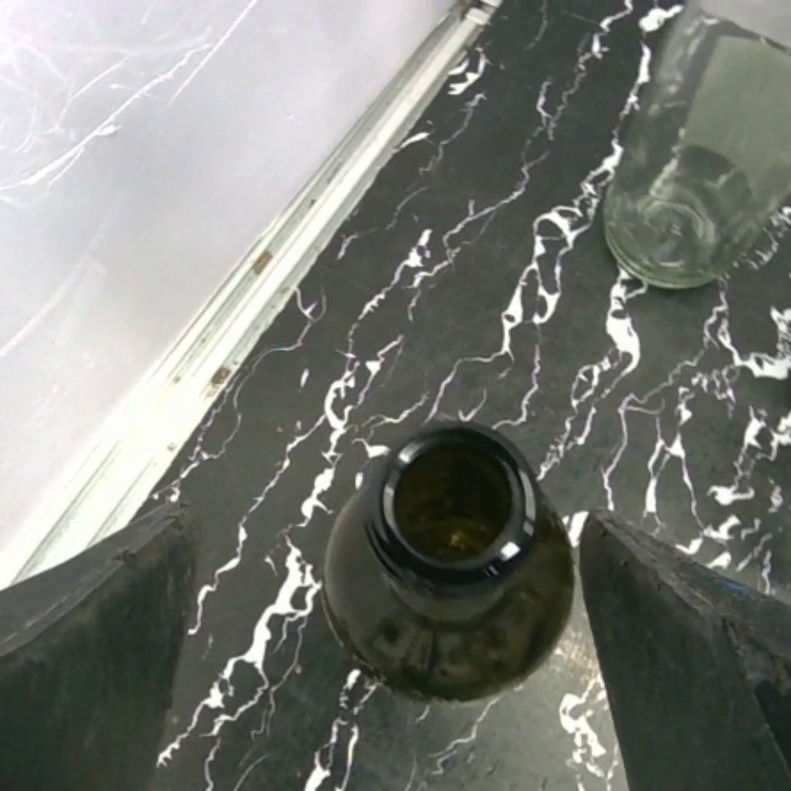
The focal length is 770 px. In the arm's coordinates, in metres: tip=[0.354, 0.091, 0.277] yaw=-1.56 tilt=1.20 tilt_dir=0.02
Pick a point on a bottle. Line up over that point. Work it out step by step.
Bottle: at (482, 582)
Where the gripper would land: (386, 525)
Offset right in the image ≈ 0.016 m
Offset up in the image ≈ -0.014 m
Image right, in the arm's axes = (cos(yaw), sin(yaw)) = (cos(-1.56), sin(-1.56)) = (0.011, -1.000)
Image up, in the arm's axes = (-sin(yaw), cos(yaw)) = (1.000, 0.011)
Move = offset right * image right + offset up * image up = 0.016 * (0.011, -1.000) + (-0.014) * (1.000, 0.011) = (-0.014, -0.016) m
Target = tip + move = (0.354, 0.091) + (-0.014, -0.016) = (0.340, 0.075) m
Length of the move = sqrt((-0.014)^2 + (-0.016)^2) = 0.021 m
Lined up to begin with (within 0.02 m)? 0.021 >= 0.02, so no
